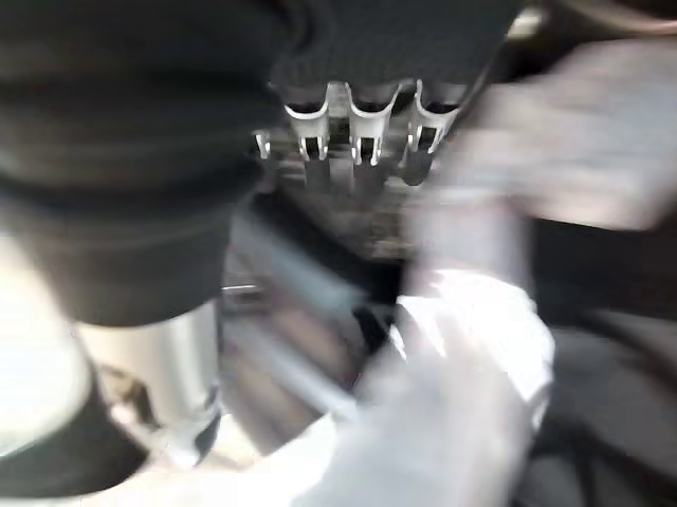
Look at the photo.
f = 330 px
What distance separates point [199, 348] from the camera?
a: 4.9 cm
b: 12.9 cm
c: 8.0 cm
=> c: 8.0 cm
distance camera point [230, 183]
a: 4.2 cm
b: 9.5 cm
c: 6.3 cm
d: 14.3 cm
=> c: 6.3 cm
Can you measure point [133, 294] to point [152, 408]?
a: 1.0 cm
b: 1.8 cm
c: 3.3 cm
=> c: 3.3 cm
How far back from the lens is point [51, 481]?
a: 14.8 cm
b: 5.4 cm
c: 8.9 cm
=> a: 14.8 cm
